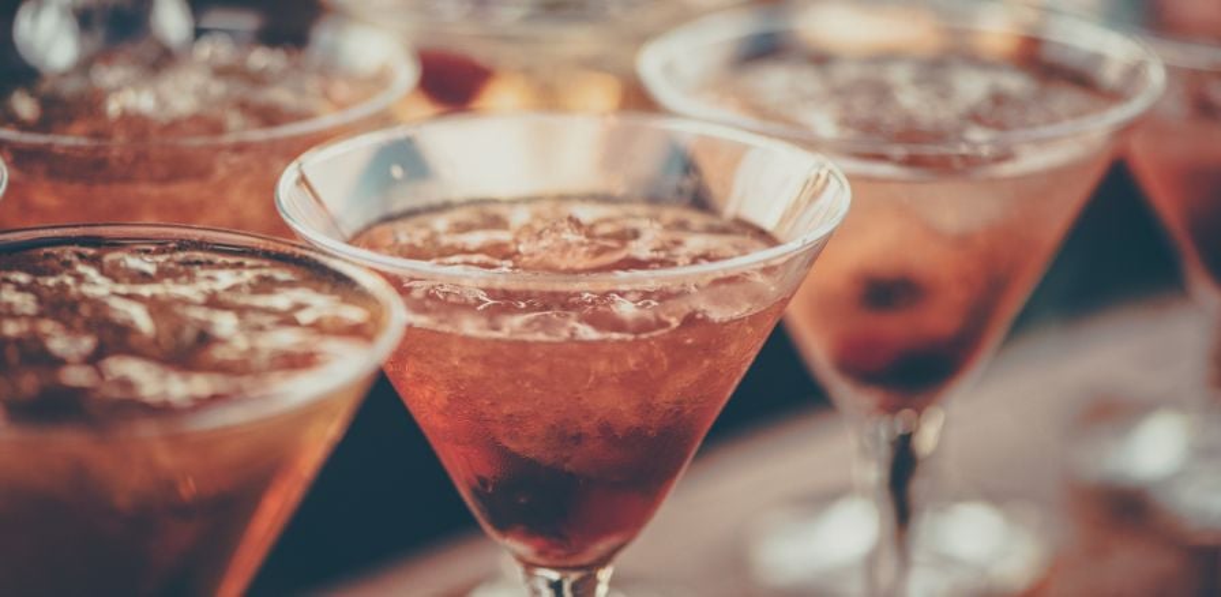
The actual length of the glass rim located at (566, 278) is close to 0.105 m.
